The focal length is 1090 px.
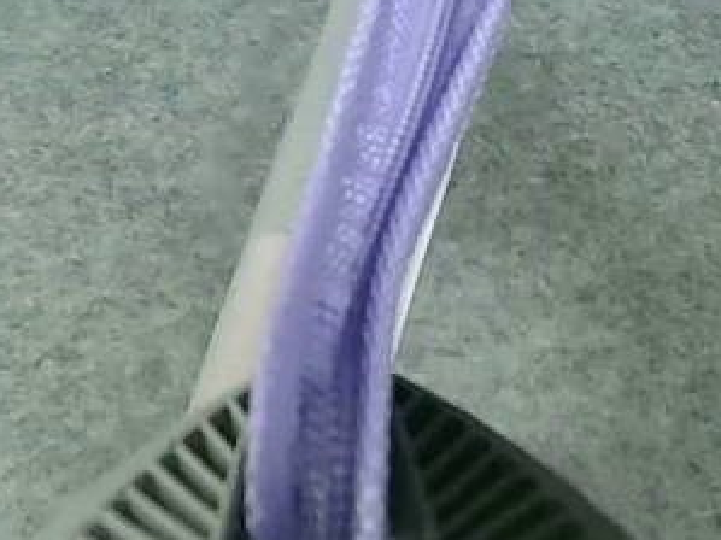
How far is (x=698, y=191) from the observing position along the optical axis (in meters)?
0.384

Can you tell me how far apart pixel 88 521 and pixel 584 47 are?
350 millimetres

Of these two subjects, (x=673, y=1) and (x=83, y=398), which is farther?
(x=673, y=1)

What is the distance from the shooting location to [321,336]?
0.407ft

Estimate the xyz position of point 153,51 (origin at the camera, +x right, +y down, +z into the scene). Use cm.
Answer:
(-7.9, -8.3, 41.6)

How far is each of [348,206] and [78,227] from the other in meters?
0.256

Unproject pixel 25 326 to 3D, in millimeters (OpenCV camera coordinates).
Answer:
(-105, 18, 346)

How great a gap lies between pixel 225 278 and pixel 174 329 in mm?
27

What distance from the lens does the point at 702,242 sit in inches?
14.73

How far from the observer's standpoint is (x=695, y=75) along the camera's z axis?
16.39 inches

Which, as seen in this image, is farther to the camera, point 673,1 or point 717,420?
point 673,1

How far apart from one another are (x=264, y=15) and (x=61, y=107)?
9.3 cm

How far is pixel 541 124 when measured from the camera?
394 millimetres

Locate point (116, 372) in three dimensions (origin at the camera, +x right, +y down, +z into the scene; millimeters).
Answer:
(-75, 32, 343)

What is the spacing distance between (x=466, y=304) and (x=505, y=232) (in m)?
0.032

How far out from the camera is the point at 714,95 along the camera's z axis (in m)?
0.413

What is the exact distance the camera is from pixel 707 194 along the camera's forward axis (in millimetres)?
385

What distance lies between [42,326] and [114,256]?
1.33 inches

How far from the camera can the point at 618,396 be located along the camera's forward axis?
13.55 inches

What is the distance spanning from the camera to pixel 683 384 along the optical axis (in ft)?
1.147
